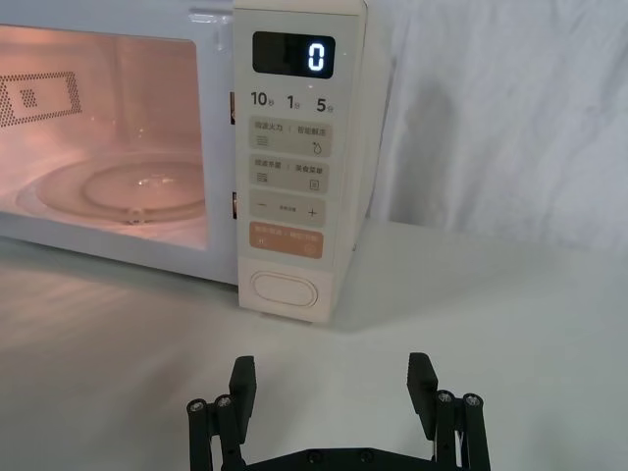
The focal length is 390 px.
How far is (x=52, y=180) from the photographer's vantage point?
0.47 meters

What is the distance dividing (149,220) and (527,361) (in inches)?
14.92

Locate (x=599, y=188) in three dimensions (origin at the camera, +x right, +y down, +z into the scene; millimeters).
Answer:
(413, -71, 553)

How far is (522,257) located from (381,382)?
0.30 m

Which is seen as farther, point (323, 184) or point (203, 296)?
point (203, 296)

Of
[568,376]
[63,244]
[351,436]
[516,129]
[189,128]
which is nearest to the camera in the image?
[351,436]

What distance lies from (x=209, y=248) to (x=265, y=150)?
0.10 m

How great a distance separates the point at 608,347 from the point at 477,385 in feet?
0.49

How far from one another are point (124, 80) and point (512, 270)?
1.967ft

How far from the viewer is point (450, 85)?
0.54 m

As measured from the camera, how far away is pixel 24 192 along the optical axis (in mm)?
437

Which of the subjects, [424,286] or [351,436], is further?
[424,286]

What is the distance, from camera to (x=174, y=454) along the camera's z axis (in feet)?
0.76

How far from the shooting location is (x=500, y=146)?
1.826 ft

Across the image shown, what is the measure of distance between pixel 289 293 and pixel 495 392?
17.7cm

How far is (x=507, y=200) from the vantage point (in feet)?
1.92

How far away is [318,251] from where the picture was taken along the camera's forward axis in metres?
0.30

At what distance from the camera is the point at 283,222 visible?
292 mm

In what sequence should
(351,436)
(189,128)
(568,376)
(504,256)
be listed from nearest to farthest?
(351,436) < (568,376) < (504,256) < (189,128)

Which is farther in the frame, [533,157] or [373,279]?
[533,157]

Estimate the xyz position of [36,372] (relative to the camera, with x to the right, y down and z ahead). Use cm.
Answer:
(-20.1, 9.8, 27.8)

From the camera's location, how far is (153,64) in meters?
0.57

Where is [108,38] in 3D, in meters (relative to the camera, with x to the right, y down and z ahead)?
(-0.290, -0.282, 0.541)
